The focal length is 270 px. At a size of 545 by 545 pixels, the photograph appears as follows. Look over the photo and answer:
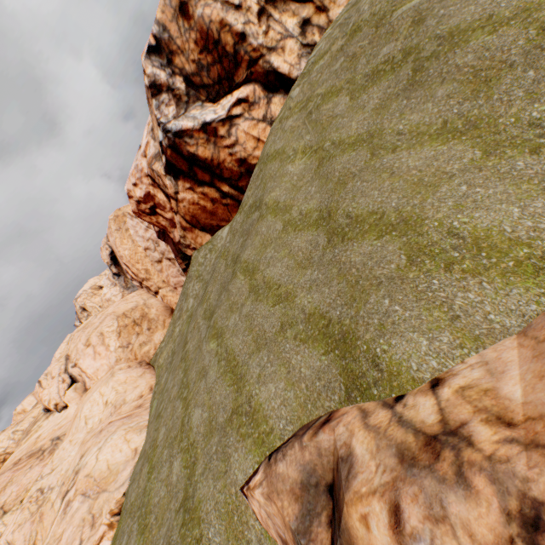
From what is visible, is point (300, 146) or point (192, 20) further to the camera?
point (192, 20)

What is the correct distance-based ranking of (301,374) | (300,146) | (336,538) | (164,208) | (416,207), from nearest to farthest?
1. (336,538)
2. (416,207)
3. (301,374)
4. (300,146)
5. (164,208)

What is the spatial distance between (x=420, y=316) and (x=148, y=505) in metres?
11.8

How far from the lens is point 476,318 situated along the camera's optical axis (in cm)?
462

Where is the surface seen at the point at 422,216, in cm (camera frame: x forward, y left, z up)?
(619, -341, 127)

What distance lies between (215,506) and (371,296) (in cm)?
649

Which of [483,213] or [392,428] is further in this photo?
[483,213]

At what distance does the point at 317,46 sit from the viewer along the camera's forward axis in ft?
56.7

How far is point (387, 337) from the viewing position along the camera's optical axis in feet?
17.6

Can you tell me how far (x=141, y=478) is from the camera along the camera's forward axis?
12273 millimetres

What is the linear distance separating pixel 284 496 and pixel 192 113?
965 inches

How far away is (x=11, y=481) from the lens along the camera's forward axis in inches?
1015

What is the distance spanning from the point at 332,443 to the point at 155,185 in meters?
30.2

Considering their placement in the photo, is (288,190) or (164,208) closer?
(288,190)

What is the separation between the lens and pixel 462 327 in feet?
15.3

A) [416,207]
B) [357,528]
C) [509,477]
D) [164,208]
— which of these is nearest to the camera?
[509,477]

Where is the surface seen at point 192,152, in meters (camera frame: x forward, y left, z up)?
(22.11, 6.46, 9.78)

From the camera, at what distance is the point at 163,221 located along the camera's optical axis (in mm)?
33906

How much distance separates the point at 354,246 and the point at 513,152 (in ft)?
12.3

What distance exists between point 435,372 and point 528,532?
104 inches

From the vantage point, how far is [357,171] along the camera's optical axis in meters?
9.01

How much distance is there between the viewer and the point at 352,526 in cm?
342

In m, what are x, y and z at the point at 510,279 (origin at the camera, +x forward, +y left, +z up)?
(4.56, -3.99, -0.12)
